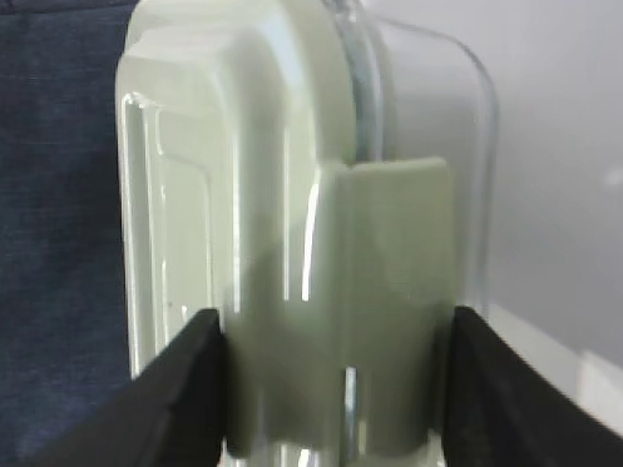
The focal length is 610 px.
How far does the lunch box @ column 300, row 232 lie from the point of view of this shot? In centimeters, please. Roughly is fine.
About 9 centimetres

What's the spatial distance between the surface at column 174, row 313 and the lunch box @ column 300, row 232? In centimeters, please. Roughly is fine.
About 6 centimetres

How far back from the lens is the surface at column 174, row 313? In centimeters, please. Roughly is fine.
About 14 centimetres

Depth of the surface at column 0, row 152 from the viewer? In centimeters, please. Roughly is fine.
About 26 centimetres

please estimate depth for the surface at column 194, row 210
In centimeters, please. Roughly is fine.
About 12 centimetres

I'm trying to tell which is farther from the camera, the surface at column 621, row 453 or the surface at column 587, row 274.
The surface at column 587, row 274

